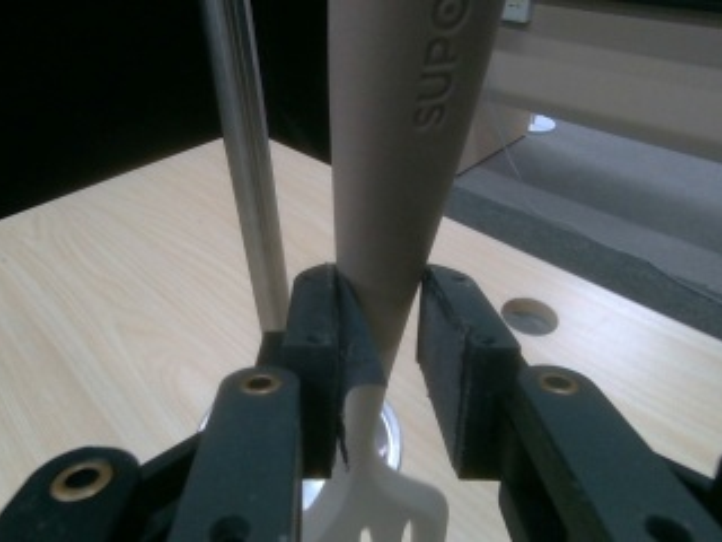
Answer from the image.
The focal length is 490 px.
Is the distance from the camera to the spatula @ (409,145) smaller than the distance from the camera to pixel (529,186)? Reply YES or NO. YES
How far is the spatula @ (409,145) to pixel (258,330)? About 15.0 inches, straight-line.
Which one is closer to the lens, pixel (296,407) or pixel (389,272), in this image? The closer one is pixel (296,407).
